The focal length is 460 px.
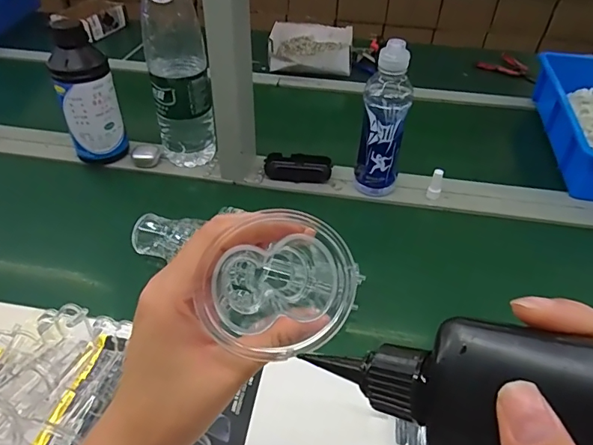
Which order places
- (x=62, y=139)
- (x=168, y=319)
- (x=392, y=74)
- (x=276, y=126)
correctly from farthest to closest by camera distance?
(x=276, y=126), (x=62, y=139), (x=392, y=74), (x=168, y=319)

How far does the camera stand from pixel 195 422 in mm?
216

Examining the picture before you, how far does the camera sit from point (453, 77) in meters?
1.107

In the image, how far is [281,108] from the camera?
3.602ft

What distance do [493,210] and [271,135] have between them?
57.5 cm

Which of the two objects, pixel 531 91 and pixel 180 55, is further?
pixel 531 91

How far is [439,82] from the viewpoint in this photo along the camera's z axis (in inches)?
42.83

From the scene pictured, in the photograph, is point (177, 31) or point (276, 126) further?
point (276, 126)

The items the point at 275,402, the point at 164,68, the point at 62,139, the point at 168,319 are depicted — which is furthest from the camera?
the point at 62,139

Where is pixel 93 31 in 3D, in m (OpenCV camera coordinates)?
(-0.524, -0.495, 1.190)

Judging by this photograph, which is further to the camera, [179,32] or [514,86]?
[514,86]

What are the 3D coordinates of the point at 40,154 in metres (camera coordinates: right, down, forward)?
(-0.469, -0.124, 0.841)

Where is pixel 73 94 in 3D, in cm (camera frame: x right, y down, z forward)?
(-33.7, -19.4, 69.6)

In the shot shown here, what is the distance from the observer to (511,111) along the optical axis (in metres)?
0.998

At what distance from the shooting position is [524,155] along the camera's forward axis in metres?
1.015

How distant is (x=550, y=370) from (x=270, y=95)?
1010mm

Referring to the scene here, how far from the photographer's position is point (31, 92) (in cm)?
125.6

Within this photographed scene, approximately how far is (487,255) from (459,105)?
407mm

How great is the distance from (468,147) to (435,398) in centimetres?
97.0

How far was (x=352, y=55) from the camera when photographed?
109.4cm

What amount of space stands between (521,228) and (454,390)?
656 mm

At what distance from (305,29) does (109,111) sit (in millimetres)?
623

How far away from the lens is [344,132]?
113.0 cm
